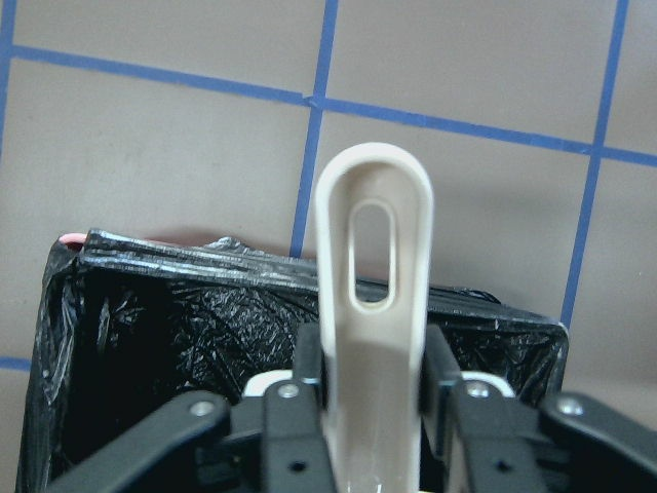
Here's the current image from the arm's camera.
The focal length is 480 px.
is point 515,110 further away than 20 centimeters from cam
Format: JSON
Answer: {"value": true}
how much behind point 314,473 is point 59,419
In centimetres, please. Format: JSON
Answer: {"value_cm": 21.4}
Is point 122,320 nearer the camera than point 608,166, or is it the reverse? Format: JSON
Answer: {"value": "point 122,320"}
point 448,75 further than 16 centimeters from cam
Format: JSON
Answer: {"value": true}
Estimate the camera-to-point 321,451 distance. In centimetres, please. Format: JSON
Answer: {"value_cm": 8.7}
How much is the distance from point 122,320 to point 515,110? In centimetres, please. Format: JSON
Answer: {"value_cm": 33.4}
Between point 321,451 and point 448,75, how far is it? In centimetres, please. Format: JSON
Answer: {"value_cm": 35.6}
